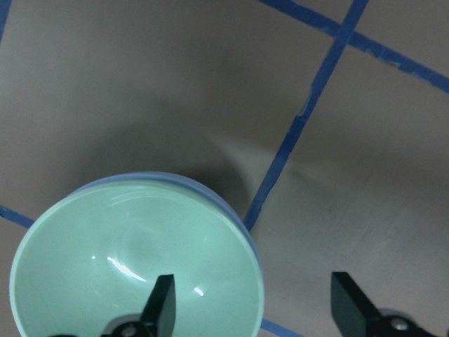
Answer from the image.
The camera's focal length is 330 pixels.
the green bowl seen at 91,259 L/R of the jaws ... left
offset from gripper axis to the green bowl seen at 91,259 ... left by 117 mm; down by 21 mm
